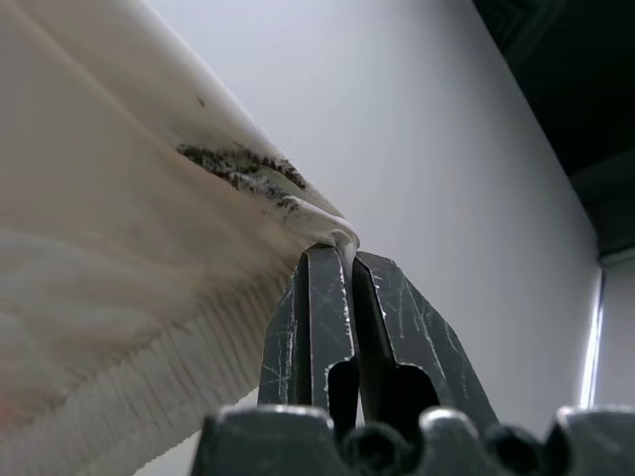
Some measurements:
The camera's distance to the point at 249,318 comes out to 0.104 meters.
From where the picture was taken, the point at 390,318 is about 0.068 meters away.
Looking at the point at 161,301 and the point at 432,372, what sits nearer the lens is the point at 432,372.
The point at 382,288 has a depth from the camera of 0.074 meters.
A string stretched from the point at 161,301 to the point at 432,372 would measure 0.081 meters.
